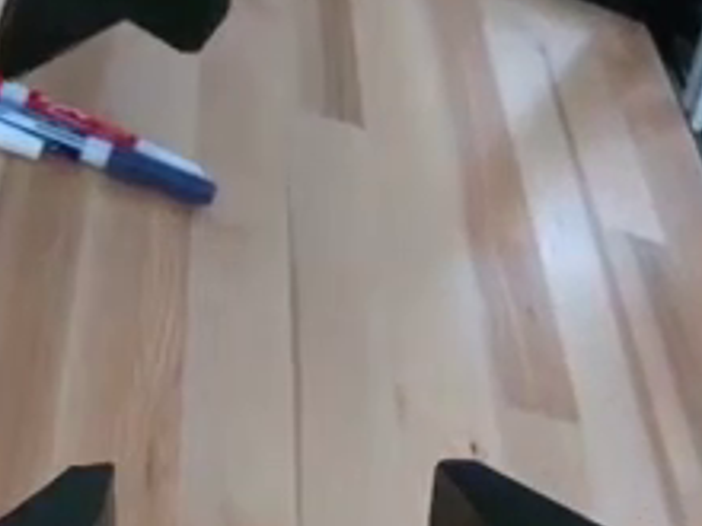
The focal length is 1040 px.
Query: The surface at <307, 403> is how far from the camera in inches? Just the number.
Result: 15.3
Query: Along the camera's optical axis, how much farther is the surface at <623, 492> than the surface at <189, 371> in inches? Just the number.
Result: 2.5
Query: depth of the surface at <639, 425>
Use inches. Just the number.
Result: 18.5
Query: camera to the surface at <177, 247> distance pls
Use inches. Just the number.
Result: 16.1
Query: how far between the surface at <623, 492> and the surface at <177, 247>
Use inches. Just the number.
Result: 8.2
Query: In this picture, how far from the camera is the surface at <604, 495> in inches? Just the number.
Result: 16.9
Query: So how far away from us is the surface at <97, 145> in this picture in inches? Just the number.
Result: 16.3
